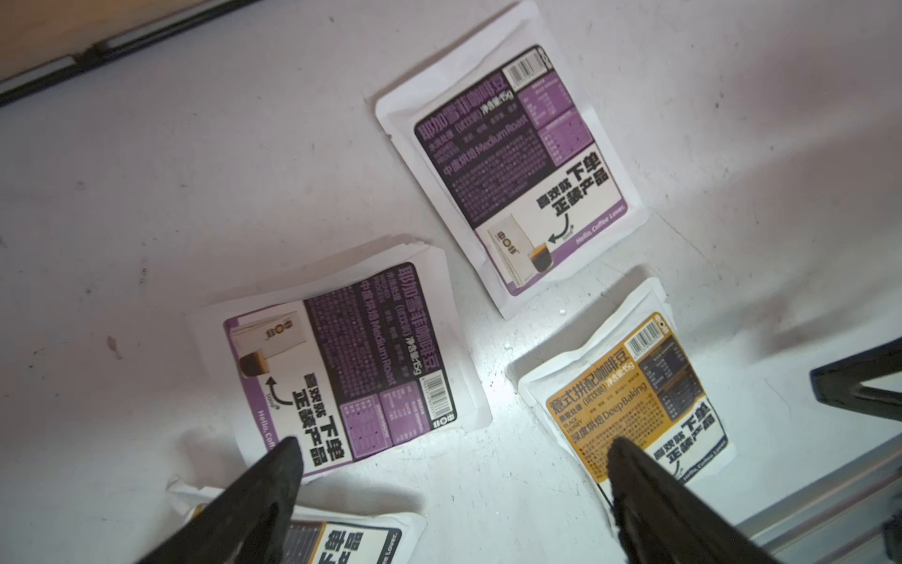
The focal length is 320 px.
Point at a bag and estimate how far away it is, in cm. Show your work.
Location: (493, 126)
Edges: (450, 52), (585, 264)
Apparent span = sqrt((585 - 450)^2 + (264 - 52)^2) = 251 px
True span ≈ 12.2 cm
Depth = focal length * true span / apparent span = 320 * 12.2 / 251 = 15.6 cm
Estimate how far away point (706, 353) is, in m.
0.191
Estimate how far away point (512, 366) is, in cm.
17.6
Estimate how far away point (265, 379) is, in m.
0.152
